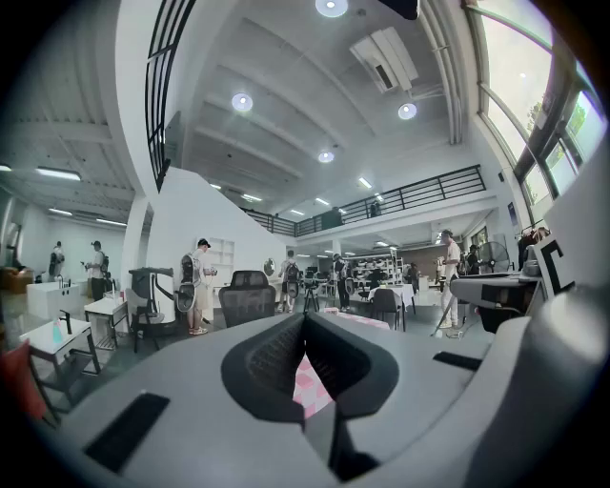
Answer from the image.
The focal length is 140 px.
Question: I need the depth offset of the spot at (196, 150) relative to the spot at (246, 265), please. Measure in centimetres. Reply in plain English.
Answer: 114 cm more distance.

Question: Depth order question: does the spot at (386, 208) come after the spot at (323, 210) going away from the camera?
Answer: No.

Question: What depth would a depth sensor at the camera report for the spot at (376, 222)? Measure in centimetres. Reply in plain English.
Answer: Close to 485 cm.

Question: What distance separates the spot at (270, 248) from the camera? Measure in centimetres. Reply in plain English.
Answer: Around 494 cm.

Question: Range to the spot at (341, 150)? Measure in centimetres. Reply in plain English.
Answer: The depth is 604 cm.

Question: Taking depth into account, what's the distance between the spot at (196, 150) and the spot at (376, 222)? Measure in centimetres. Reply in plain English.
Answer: 848 cm

